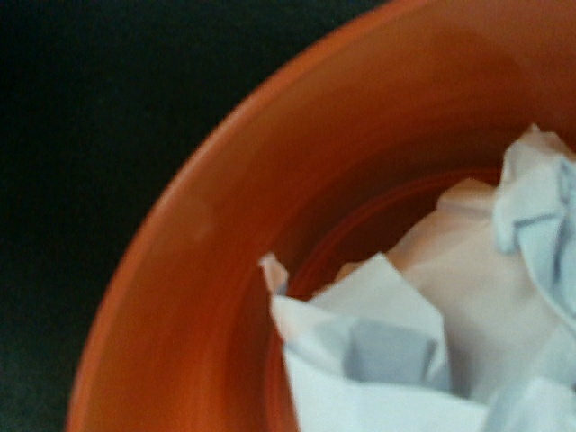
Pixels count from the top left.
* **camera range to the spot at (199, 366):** 8 centimeters.
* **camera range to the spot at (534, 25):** 7 centimeters.
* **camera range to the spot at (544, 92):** 8 centimeters.
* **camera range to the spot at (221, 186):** 7 centimeters.
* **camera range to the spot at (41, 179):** 11 centimeters.
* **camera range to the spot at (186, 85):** 10 centimeters.
